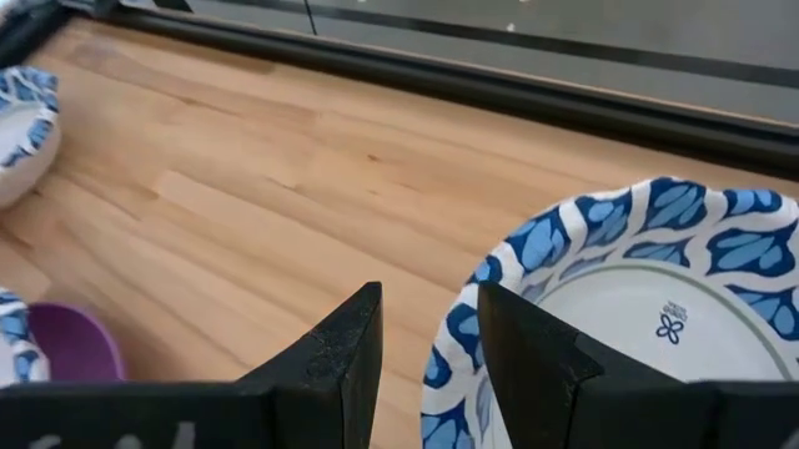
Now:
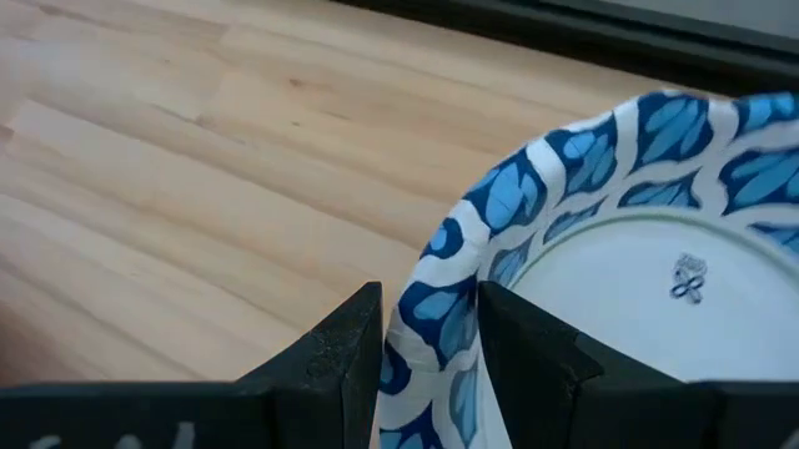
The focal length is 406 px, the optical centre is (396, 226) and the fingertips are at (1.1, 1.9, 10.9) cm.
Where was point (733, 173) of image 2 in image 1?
[718, 245]
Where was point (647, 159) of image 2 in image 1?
[651, 225]
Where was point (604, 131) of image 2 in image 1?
[622, 203]
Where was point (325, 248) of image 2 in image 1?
[394, 296]
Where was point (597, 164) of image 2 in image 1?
[612, 225]
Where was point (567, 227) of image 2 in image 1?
[579, 269]
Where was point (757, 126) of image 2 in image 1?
[741, 212]
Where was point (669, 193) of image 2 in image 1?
[665, 252]
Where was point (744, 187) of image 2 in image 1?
[725, 256]
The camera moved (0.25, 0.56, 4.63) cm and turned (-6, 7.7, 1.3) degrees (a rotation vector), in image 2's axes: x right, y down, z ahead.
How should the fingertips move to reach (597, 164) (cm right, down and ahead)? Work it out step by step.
In image 1: (612, 225)
Lens distortion: small
Corrected for the turn = (612, 225) rotated by (6, -7.7, -1.3) degrees = (547, 180)
Parallax in x = 547 - 597 = -50 px
Pixels from centre = 547 - 396 = 151 px
Depth = (focal length * move right - pixels from centre * move ahead) / parallax = (406 * 0.25 - 151 * 4.63) / (-50) = (101.5 - 699.13) / (-50) = -597.63 / (-50) = 12.0 cm
Right of the camera = (x - centre x) * depth / focal length = (597 - 396) * 12.0 / 406 = 5.9 cm
Down from the camera = (y - centre y) * depth / focal length = (164 - 226) * 12.0 / 406 = -1.8 cm
From the fingertips = (right, down, depth) - fingertips = (5.9, -1.8, 12.0) - (1.1, 1.9, 10.9) = (4.8, -3.7, 1.1) cm
If I closed now, would that point be between the fingertips? no
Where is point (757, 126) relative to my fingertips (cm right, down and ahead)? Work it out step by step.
In image 1: (741, 212)
Lens distortion: small
Corrected for the turn = (741, 212) rotated by (6, -7.7, -1.3) degrees = (658, 166)
Parallax in x = 658 - 757 = -99 px
Pixels from centre = 658 - 396 = 262 px
Depth = (focal length * move right - pixels from centre * move ahead) / parallax = (406 * 0.25 - 262 * 4.63) / (-99) = (101.5 - 1213.06) / (-99) = -1111.56 / (-99) = 11.2 cm
Right of the camera = (x - centre x) * depth / focal length = (757 - 396) * 11.2 / 406 = 10.0 cm
Down from the camera = (y - centre y) * depth / focal length = (126 - 226) * 11.2 / 406 = -2.8 cm
From the fingertips = (right, down, depth) - fingertips = (10.0, -2.8, 11.2) - (1.1, 1.9, 10.9) = (8.9, -4.7, 0.3) cm
If I closed now, would that point be between the fingertips? no
